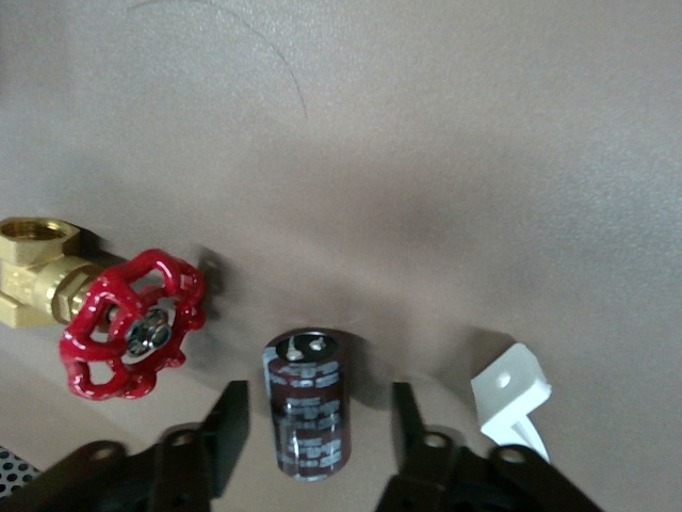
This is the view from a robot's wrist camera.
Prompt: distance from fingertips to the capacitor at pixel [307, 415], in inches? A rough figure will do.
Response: 1 inch

